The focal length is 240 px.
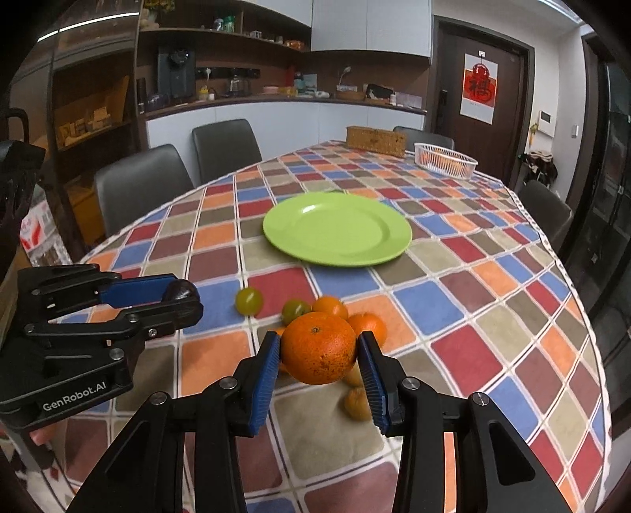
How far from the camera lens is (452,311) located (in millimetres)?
243

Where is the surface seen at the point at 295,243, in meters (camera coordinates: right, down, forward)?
(-0.031, -0.037, 0.314)

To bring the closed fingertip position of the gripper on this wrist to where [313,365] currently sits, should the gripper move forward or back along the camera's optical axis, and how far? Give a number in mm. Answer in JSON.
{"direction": "back", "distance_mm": 24}

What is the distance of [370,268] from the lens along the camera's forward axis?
299 mm

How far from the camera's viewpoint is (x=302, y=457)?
5.24 inches

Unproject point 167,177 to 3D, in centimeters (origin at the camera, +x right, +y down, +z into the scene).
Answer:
(-56.2, -34.9, 72.7)

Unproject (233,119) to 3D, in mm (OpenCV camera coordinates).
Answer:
(-457, -814, 1058)

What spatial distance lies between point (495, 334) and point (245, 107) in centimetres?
145.5

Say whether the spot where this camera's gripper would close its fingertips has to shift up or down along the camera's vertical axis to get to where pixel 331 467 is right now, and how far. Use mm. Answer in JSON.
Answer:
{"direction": "down", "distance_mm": 97}

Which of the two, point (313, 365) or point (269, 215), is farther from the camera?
point (269, 215)

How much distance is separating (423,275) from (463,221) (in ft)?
0.782

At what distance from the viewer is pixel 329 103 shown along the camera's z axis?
1711 millimetres

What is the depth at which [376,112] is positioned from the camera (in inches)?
63.88

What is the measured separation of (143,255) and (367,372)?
0.372 metres

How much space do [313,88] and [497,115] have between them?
1.795m

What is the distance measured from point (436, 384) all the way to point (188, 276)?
0.299 m

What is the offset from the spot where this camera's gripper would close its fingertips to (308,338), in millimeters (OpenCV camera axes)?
(-6, -6, -19)

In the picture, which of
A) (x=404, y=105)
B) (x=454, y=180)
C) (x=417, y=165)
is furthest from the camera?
(x=404, y=105)

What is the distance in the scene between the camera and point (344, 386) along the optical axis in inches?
7.06

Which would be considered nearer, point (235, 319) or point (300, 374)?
point (300, 374)

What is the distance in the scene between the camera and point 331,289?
0.878ft

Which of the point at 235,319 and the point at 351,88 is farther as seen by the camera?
the point at 351,88

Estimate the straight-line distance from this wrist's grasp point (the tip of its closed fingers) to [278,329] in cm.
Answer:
10.1

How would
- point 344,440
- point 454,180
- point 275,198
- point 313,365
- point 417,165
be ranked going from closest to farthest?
point 313,365 < point 344,440 < point 275,198 < point 454,180 < point 417,165

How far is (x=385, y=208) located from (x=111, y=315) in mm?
440

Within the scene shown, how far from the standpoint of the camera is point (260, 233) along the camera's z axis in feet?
1.174

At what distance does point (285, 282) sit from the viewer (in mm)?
273
